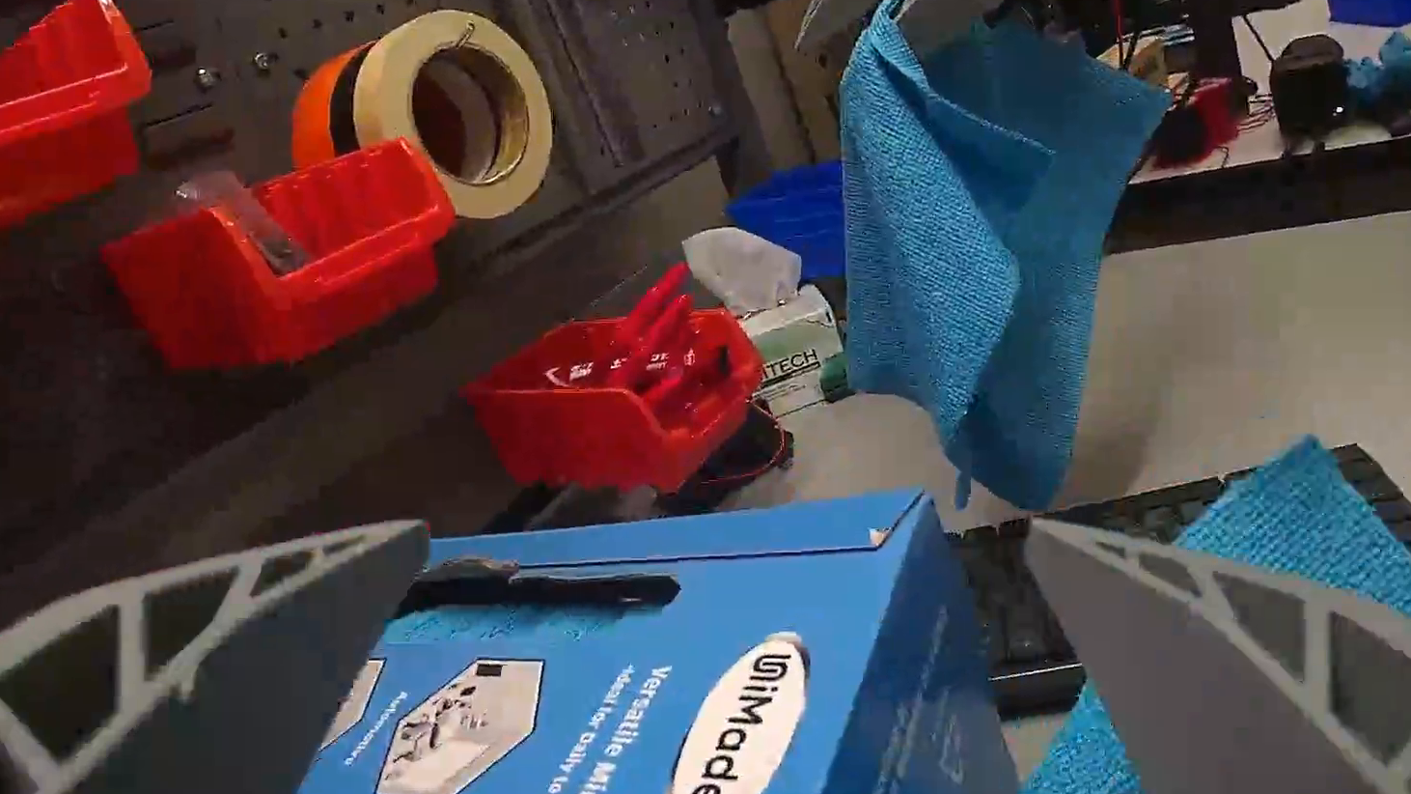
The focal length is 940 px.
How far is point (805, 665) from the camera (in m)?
0.202
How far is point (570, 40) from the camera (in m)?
0.734
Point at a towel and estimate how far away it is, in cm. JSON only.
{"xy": [994, 155], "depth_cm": 40.2}
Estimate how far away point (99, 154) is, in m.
0.333
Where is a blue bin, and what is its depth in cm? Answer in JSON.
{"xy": [796, 209], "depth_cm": 80.3}
